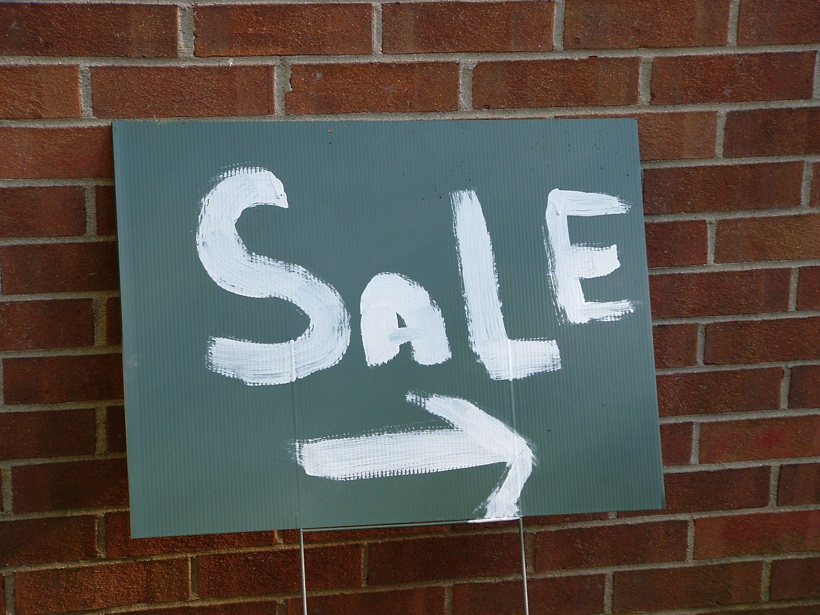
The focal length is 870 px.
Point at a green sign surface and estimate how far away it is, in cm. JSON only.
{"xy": [385, 321], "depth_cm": 97.1}
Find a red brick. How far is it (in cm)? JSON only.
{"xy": [181, 92], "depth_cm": 101.9}
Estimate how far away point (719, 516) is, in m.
1.141
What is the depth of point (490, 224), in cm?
99.4
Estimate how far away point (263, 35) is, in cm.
102.3
